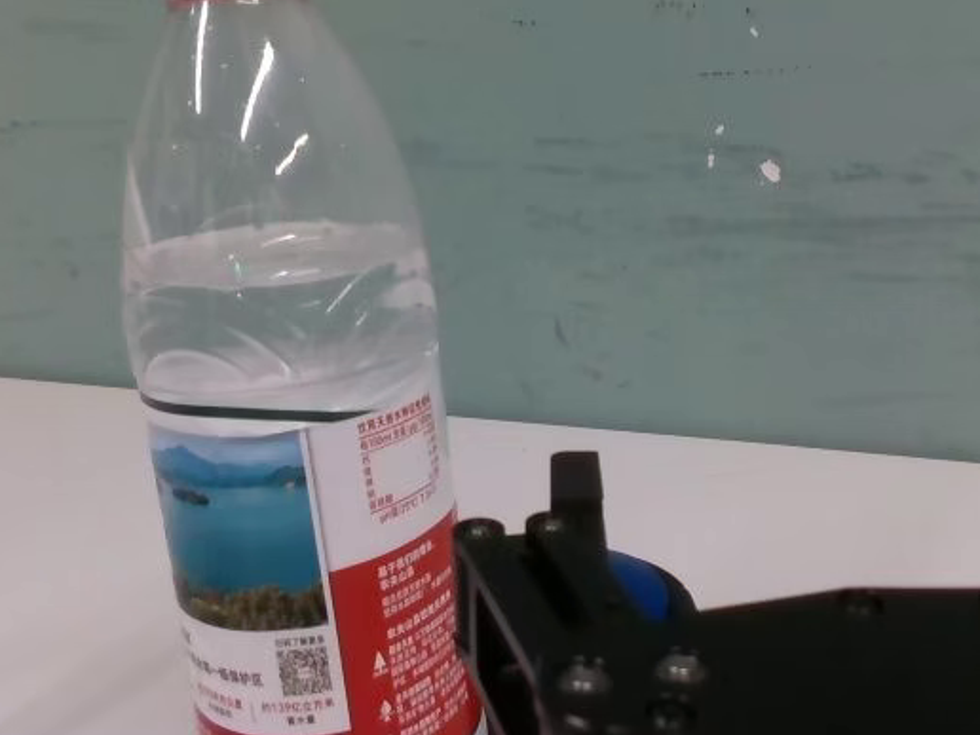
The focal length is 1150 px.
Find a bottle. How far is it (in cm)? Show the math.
Position in the image: (285, 373)
Endpoints: (126, 333), (435, 299)
Size in the image = sqrt((435 - 126)^2 + (333 - 299)^2) = 311 px
True size ≈ 6.2 cm
Depth = focal length * true size / size in the image = 1150 * 6.2 / 311 = 22.9 cm
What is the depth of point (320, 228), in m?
0.224
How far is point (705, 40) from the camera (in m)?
0.482
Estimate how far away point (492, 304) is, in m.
0.562
